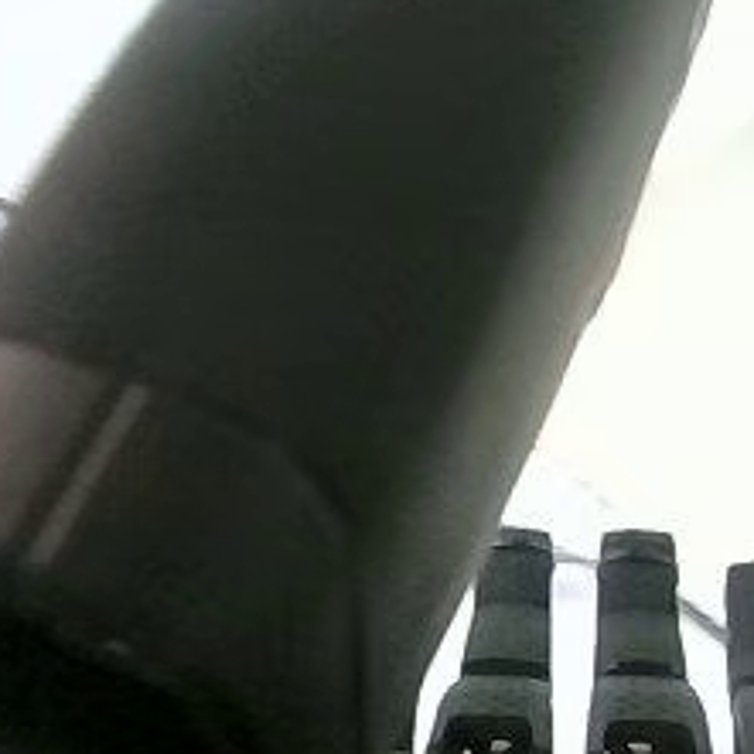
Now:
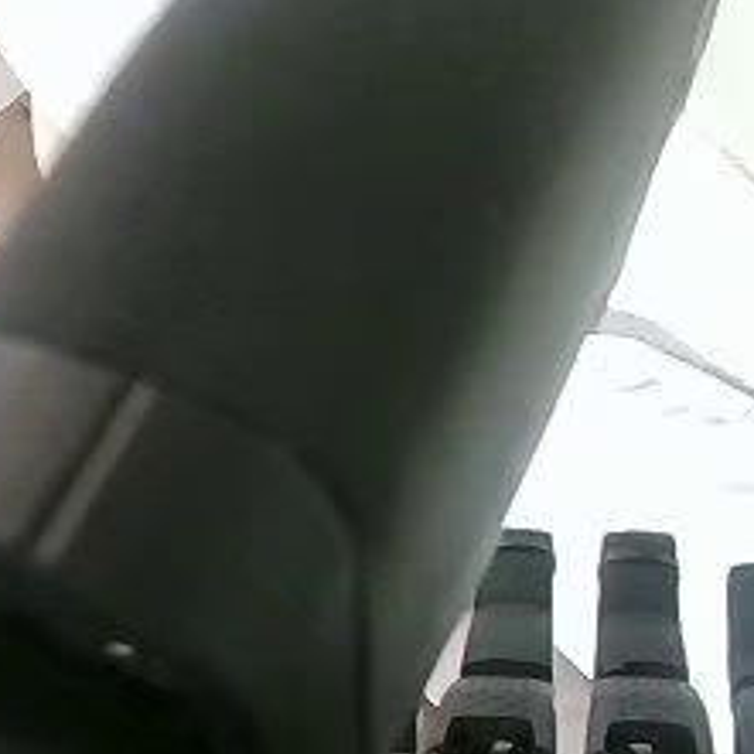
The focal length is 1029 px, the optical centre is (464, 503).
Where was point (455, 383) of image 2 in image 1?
on the gripper
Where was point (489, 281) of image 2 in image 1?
on the gripper
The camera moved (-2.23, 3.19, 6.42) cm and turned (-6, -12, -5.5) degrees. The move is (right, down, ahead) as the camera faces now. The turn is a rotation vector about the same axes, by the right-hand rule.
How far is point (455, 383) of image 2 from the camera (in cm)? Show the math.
Same point in image 1: it moves with the camera, so can't triangulate
Depth by eye ≈ 6.1 cm
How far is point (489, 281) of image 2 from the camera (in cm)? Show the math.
Same point in image 1: it moves with the camera, so can't triangulate
Depth by eye ≈ 6.3 cm
